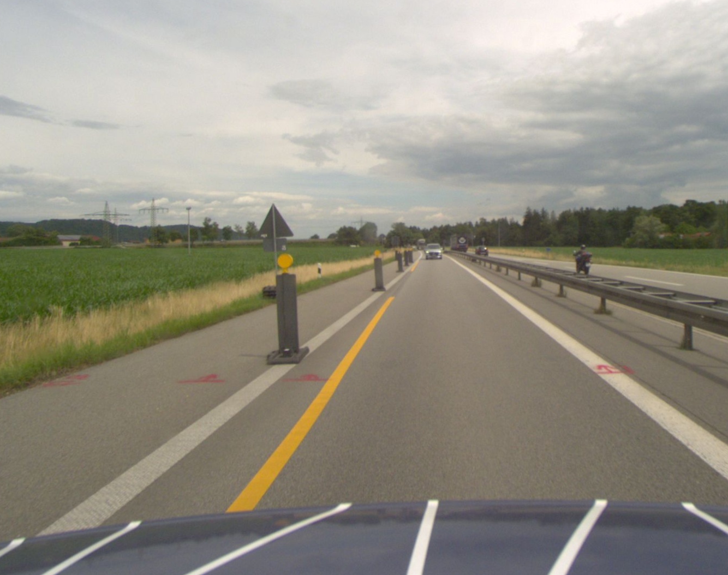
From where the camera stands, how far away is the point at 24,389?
6.77 meters

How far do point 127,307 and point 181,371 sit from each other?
19.6m

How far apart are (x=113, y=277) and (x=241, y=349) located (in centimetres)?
4162

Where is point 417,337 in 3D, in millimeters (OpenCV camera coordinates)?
(1052, 904, 9114)

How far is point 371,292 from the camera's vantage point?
61.4ft

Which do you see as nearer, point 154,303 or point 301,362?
point 301,362

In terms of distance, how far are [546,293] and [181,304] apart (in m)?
19.8

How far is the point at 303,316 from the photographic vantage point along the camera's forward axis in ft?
42.4

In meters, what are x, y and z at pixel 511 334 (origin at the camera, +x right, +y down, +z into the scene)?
(2.77, 0.87, 8.94)

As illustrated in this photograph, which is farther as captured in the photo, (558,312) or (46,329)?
(46,329)

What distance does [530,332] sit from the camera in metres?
9.00

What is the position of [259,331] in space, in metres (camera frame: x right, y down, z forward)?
(-2.04, 0.89, 10.73)

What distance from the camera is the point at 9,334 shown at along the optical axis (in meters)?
18.9

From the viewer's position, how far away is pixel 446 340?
8726 mm

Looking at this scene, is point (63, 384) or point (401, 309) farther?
point (401, 309)

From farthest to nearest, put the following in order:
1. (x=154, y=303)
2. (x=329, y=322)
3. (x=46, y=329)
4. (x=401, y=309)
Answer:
(x=154, y=303), (x=46, y=329), (x=401, y=309), (x=329, y=322)

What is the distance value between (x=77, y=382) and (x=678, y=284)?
20749 mm

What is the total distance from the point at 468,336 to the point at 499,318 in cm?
220

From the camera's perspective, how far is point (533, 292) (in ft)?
57.2

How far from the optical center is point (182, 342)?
9.93 meters

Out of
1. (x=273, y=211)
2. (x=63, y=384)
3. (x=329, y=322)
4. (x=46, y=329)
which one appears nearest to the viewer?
(x=63, y=384)

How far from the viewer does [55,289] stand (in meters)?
34.6

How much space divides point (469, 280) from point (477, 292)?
582cm
